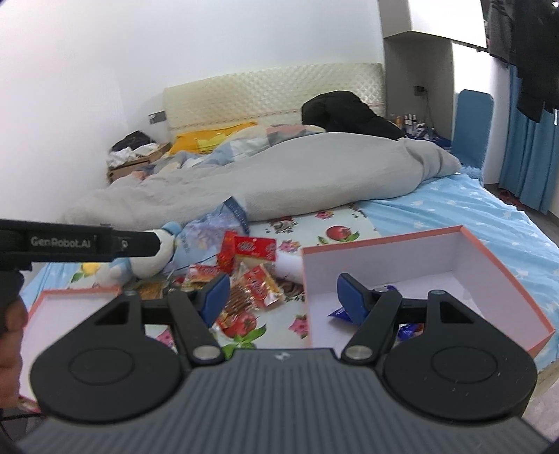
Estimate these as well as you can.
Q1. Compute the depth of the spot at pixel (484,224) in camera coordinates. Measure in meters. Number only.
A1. 0.600

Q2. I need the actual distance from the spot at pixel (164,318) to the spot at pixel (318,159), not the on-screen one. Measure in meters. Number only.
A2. 0.874

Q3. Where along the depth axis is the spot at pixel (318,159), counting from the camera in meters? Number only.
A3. 0.904

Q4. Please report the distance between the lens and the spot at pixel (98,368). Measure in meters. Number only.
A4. 0.041

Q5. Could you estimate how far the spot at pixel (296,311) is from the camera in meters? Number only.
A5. 0.463

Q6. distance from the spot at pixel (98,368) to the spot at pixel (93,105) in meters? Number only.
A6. 2.159

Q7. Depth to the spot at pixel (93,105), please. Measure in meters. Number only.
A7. 1.439

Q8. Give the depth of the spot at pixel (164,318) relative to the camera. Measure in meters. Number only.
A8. 0.079

